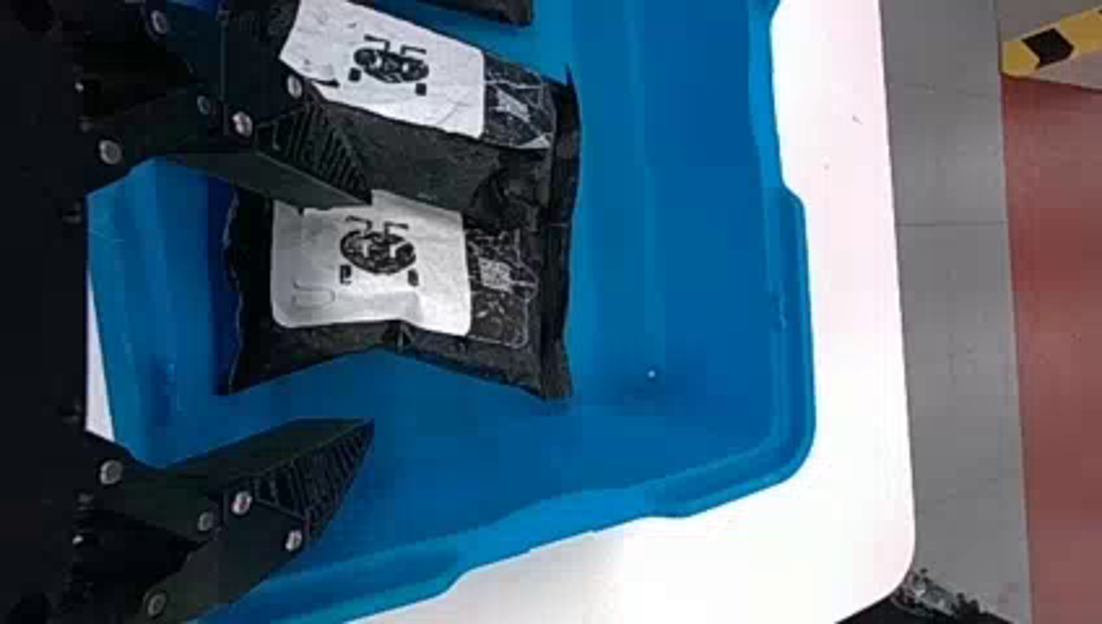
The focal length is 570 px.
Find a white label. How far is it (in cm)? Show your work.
Pixel: (383, 68)
Edges: (289, 36), (483, 94)
Apparent span = sqrt((483 - 289)**2 + (94 - 36)**2) = 202 px
Physical span ~ 6.5 cm
Depth = focal length * physical span / apparent span = 570 * 6.5 / 202 = 18.3 cm
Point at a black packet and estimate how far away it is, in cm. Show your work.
Pixel: (380, 243)
Edges: (227, 234), (570, 243)
Apparent span = sqrt((570 - 227)**2 + (243 - 234)**2) = 343 px
Physical span ~ 12.0 cm
Depth = focal length * physical span / apparent span = 570 * 12.0 / 343 = 19.9 cm
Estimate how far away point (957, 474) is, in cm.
169.6
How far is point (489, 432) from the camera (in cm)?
24.3
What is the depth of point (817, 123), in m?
0.349
